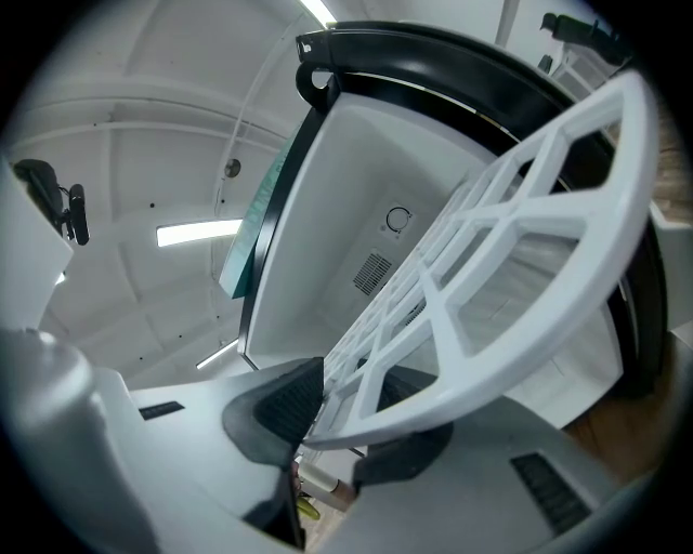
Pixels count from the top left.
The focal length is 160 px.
- Give the depth of pixel (373, 227) relative to the camera. Report lengths in inches. Roughly is fine.
- The estimated depth of pixel (373, 227) from the camera is 12 inches.
- Depth check: is pixel (368, 273) in front of pixel (223, 214) from the camera's point of view?
- yep
- In this picture, how far from the camera is pixel (401, 263) in inches? Roughly is fine.
- Pixel (401, 263) appears at a camera distance of 12 inches.
- Quick one: pixel (351, 213) nearer the lens than pixel (251, 189)?
- yep
- How far away does pixel (365, 188) sit from the point where this was shot in inches? Roughly is fine.
- The distance from the camera to pixel (365, 188) is 9 inches.
